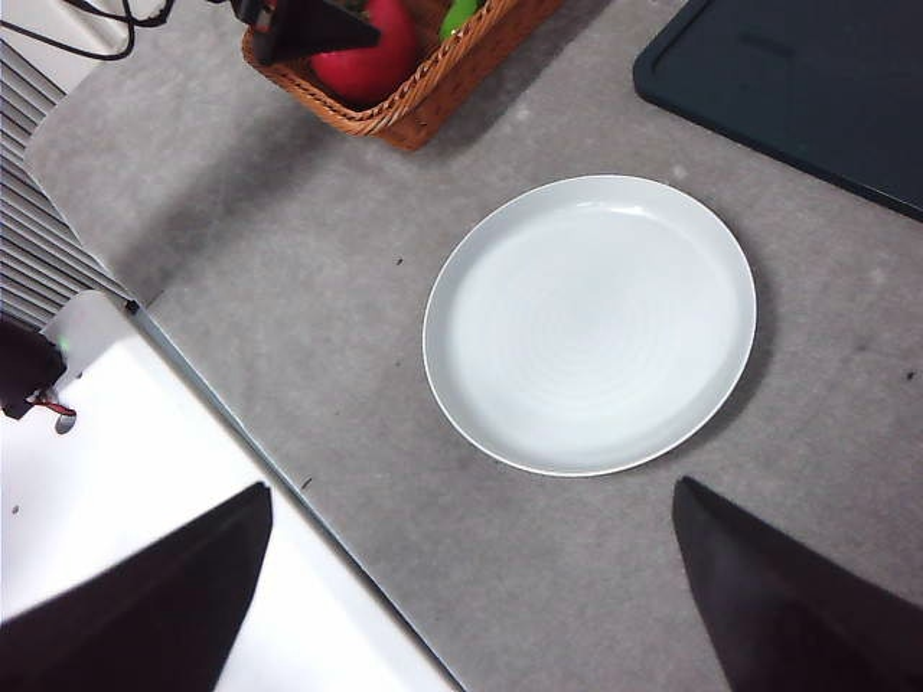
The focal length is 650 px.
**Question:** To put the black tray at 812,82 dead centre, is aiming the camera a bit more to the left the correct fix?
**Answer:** No

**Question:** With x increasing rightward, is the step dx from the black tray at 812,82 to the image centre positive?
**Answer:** No

